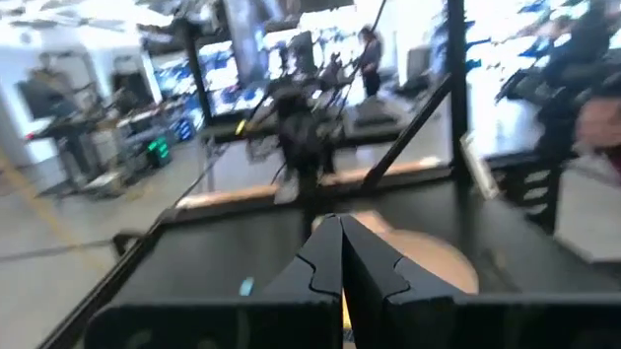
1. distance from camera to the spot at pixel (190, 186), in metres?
3.755 metres
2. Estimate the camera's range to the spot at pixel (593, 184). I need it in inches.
82.7 inches
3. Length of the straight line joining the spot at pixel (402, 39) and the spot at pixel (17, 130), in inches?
194.5 inches
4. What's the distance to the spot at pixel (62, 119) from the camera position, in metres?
3.828 metres
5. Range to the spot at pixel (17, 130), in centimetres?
407.9 centimetres
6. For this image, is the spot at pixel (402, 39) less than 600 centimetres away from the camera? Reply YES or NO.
YES
